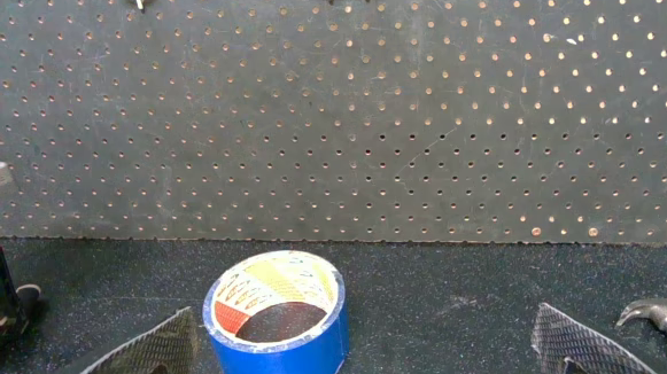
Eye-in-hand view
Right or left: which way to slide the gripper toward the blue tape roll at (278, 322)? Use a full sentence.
In the photo, the blue tape roll at (278, 322) is found to the left of the gripper.

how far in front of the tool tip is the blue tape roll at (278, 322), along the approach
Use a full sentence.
Along the gripper's pointing direction, the blue tape roll at (278, 322) lies ahead of the fingertips by 13.3 cm.

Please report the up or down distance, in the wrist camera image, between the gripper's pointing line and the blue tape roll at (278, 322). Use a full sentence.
Looking through the wrist camera, the vertical separation between the gripper's forward line and the blue tape roll at (278, 322) is 14.9 cm down.

